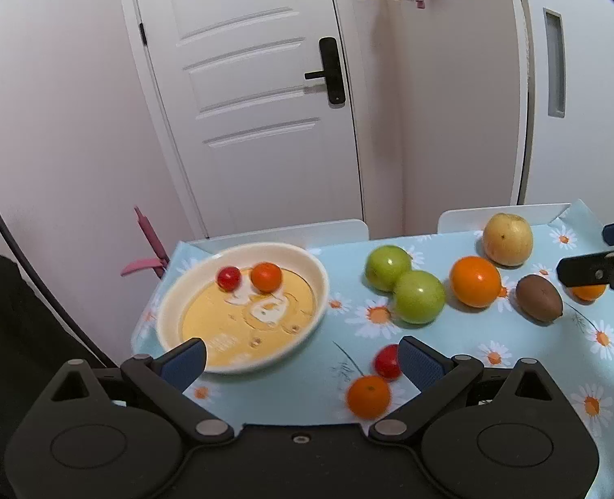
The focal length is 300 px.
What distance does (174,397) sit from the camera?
0.223ft

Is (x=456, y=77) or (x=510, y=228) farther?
(x=456, y=77)

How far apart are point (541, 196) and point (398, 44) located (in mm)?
783

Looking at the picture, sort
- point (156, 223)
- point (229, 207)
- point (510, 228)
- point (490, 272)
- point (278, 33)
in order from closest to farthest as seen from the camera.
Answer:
point (490, 272) < point (510, 228) < point (278, 33) < point (156, 223) < point (229, 207)

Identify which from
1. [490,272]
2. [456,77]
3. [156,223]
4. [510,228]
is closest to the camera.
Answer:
[490,272]

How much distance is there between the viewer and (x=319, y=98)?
1091 mm

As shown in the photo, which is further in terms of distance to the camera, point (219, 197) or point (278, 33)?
point (219, 197)

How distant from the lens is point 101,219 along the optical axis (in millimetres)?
792

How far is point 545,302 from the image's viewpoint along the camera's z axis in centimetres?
24.4

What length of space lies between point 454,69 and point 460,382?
0.72m

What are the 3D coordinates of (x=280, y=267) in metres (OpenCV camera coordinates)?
(-0.034, 0.024, 0.395)

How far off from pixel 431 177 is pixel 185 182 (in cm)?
103.1

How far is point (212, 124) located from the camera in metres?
1.15

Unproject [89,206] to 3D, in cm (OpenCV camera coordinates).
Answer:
(-65.2, -14.3, 73.7)

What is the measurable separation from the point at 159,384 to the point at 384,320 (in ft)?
0.88

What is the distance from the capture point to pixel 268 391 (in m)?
0.26

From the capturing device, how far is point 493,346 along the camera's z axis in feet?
0.82

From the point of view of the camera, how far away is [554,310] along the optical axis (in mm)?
237

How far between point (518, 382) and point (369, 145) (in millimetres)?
1238

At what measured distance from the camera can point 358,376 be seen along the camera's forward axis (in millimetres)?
259

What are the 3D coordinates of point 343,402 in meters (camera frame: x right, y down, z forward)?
(0.032, 0.132, 0.238)

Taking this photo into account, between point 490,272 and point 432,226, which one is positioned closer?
point 490,272

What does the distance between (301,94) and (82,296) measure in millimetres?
1037
